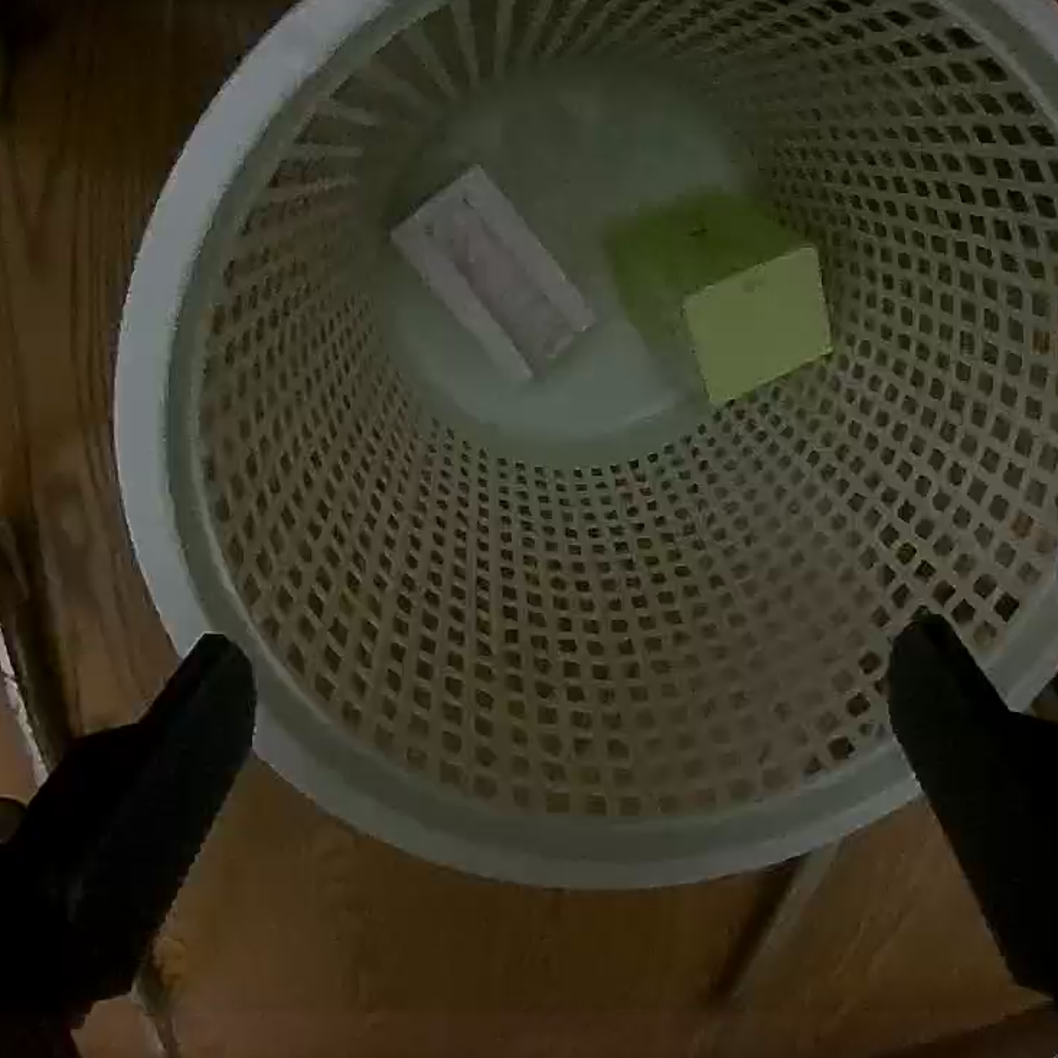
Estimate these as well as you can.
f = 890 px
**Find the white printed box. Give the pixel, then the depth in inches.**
[492, 290], 14.6in

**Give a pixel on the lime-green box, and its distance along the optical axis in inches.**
[737, 301], 12.3in

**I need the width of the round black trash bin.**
Round black trash bin not visible

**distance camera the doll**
Not in view

